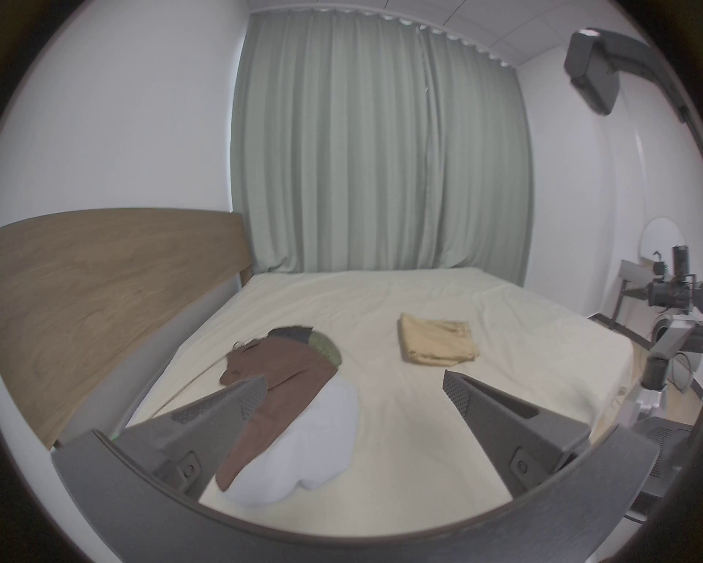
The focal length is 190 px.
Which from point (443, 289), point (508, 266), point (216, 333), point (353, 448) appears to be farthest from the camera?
point (508, 266)

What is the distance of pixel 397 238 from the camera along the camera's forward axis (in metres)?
1.509

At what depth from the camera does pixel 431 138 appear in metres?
1.208

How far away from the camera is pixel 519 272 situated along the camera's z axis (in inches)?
66.64

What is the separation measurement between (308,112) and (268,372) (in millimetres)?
1567

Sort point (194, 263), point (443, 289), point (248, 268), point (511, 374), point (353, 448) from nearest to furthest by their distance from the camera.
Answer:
point (353, 448), point (511, 374), point (194, 263), point (443, 289), point (248, 268)

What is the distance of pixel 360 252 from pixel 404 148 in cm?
89.6

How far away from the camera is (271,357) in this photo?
45.1 cm

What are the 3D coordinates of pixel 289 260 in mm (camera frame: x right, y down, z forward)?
(-472, -162, 1410)

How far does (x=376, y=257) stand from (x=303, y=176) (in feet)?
2.727

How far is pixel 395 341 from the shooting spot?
24.22 inches

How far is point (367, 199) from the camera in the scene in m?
1.343

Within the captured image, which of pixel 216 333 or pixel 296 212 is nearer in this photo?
pixel 216 333

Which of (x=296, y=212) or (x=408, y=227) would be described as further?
(x=408, y=227)

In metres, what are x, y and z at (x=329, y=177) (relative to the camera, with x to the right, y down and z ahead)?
(-0.155, -0.735, 1.239)

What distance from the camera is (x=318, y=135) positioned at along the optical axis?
115.2 cm

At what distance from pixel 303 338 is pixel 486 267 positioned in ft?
6.156

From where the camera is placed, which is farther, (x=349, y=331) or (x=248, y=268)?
(x=248, y=268)

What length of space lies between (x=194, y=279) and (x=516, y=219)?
2551mm

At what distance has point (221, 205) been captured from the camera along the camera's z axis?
1.018m

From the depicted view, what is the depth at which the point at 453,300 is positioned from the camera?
3.054 feet

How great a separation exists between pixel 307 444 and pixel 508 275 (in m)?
2.303

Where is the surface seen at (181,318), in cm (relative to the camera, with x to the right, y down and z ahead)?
(-65.2, 13.9, 56.9)
